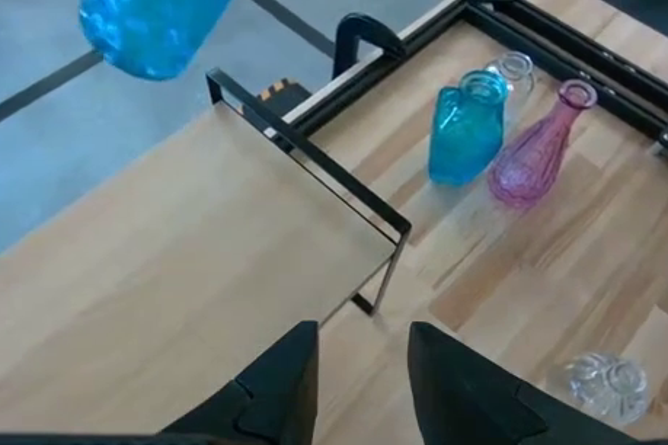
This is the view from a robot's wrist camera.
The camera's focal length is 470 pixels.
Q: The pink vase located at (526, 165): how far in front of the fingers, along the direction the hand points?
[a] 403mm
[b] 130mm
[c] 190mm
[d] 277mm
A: a
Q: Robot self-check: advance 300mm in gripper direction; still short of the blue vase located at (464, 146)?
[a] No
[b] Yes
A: b
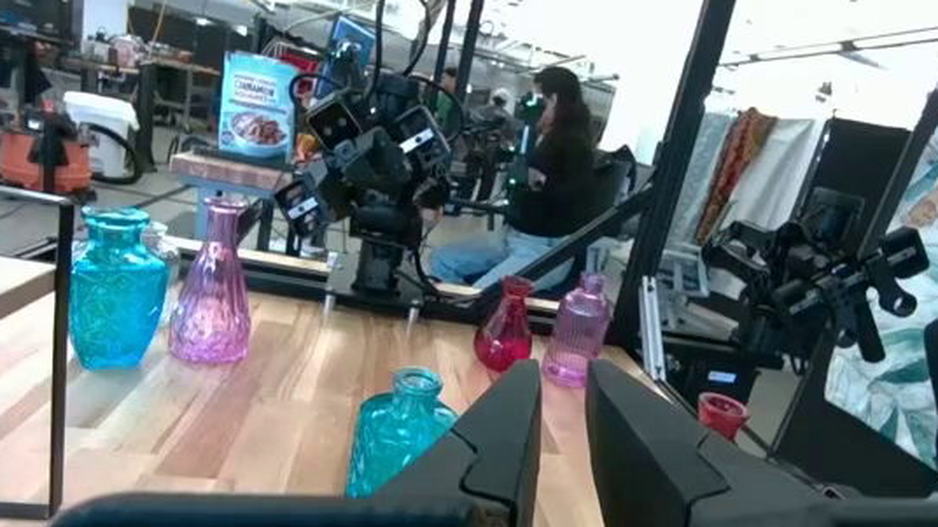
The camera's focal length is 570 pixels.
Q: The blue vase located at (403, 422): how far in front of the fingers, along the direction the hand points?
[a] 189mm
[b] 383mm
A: a
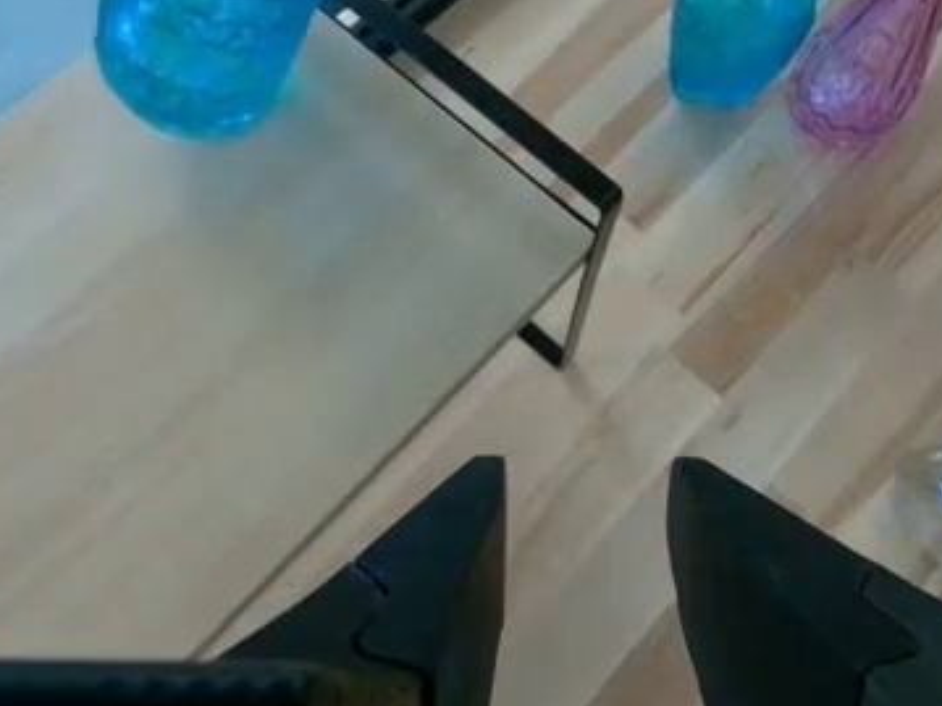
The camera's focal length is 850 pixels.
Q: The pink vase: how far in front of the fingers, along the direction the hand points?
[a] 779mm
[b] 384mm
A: b
